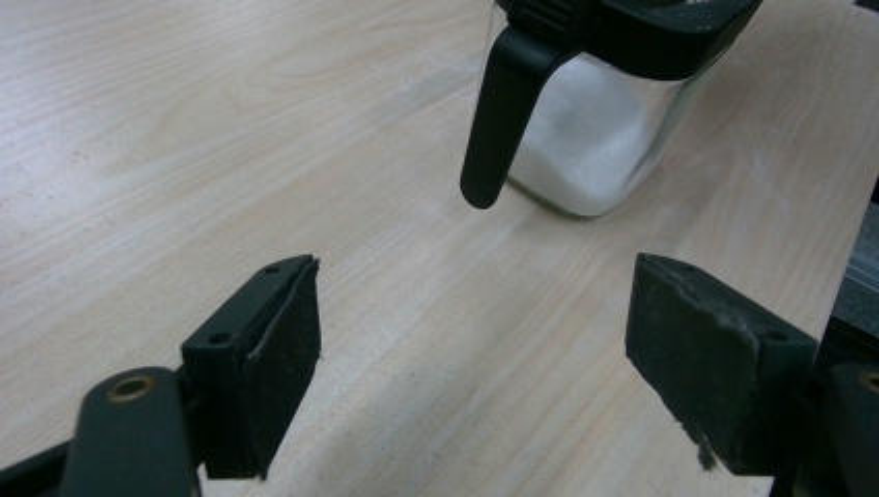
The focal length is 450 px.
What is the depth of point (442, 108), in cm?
22.4
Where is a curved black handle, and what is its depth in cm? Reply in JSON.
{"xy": [525, 59], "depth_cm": 12.3}
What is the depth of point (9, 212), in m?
0.16
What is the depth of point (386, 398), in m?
0.14
